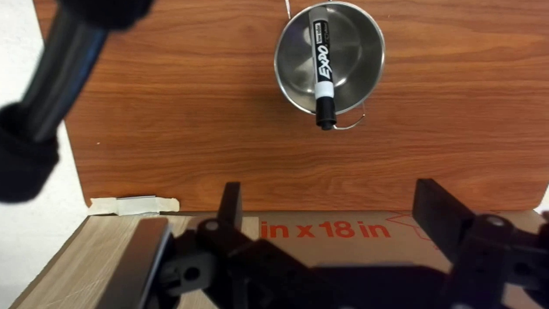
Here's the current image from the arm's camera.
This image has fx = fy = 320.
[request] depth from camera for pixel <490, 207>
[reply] 43.2 centimetres
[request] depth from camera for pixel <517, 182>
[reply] 41.6 centimetres
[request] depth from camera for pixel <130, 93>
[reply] 36.7 centimetres
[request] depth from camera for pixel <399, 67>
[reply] 35.2 centimetres
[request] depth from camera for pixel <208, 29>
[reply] 33.9 centimetres
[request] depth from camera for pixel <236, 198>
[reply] 13.8 centimetres
